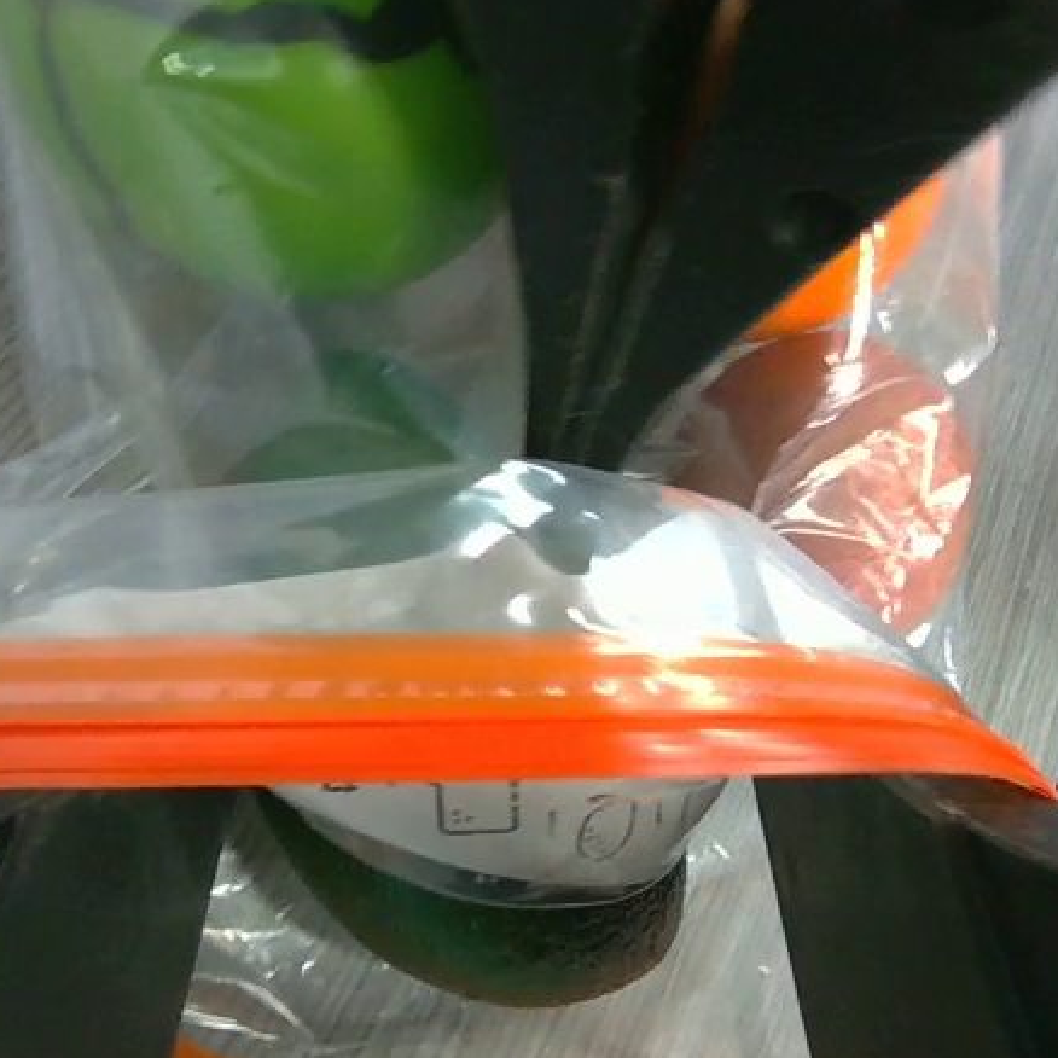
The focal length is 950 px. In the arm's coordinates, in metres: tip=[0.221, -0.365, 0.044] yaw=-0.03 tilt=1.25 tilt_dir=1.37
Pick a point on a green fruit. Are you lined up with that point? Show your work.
Green fruit: at (291, 155)
Going straight down, the gripper lands at: (425, 705)
Offset right in the picture ≈ -0.048 m
Offset up in the picture ≈ 0.048 m
Picture right, in the arm's axes = (cos(yaw), sin(yaw)) = (cos(-0.03), sin(-0.03)) = (1.000, -0.030)
Picture up, in the arm's axes = (-sin(yaw), cos(yaw)) = (0.030, 1.000)
Move = offset right × picture right + offset up × picture up = -0.048 × (1.000, -0.030) + 0.048 × (0.030, 1.000) = (-0.047, 0.049) m
New position = tip + move = (0.221, -0.365) + (-0.047, 0.049) = (0.174, -0.316) m
Distance to move = √((-0.047)² + 0.049²) = 0.068 m
Lined up (within 0.02 m)? 0.068 ≥ 0.02, so no
